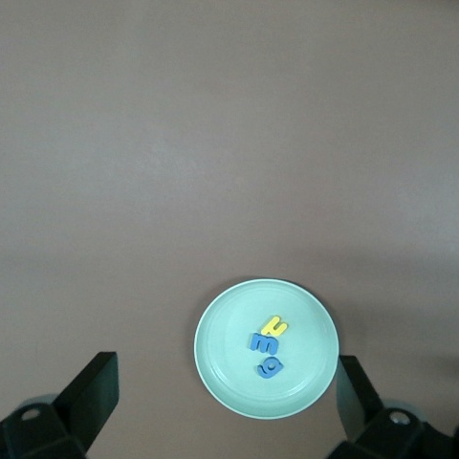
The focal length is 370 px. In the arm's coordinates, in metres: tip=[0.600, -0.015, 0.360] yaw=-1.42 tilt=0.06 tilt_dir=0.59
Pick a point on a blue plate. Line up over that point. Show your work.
Blue plate: pixel (260, 389)
Going straight down, the gripper lands at: (252, 269)
Offset right in the image: about 0.008 m
Offset up in the image: about -0.174 m
Image right, in the arm's axes = (cos(yaw), sin(yaw)) = (cos(-1.42), sin(-1.42)) = (0.150, -0.989)
Image up, in the arm's axes = (-sin(yaw), cos(yaw)) = (0.989, 0.150)
Move = offset right * image right + offset up * image up = 0.008 * (0.150, -0.989) + (-0.174) * (0.989, 0.150) = (-0.171, -0.034) m
Target = tip + move = (0.600, -0.015) + (-0.171, -0.034) = (0.429, -0.049) m
Length of the move = sqrt((-0.171)^2 + (-0.034)^2) = 0.174 m
Lined up already (within 0.02 m)? 0.174 >= 0.02, so no
